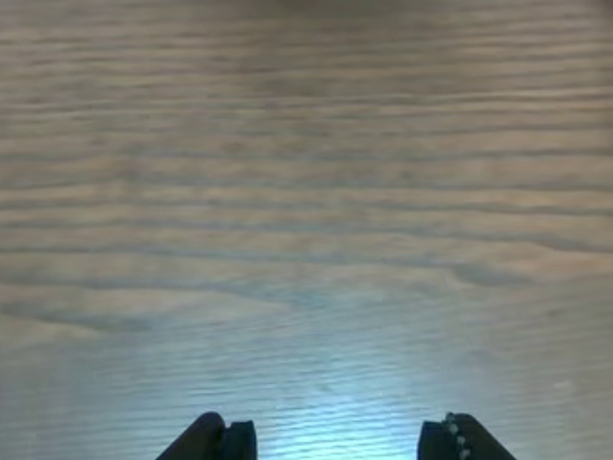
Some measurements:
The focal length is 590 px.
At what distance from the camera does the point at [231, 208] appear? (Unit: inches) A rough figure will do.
11in.
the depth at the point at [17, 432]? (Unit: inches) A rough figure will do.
11in.
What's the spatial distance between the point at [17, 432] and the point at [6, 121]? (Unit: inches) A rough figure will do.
6in.
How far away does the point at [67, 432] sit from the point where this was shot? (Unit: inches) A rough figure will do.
11in.
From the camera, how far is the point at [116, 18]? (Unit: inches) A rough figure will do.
11in.
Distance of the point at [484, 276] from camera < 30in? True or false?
True.
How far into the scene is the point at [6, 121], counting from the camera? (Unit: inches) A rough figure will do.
11in.
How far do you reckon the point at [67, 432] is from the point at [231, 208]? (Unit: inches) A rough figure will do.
5in.
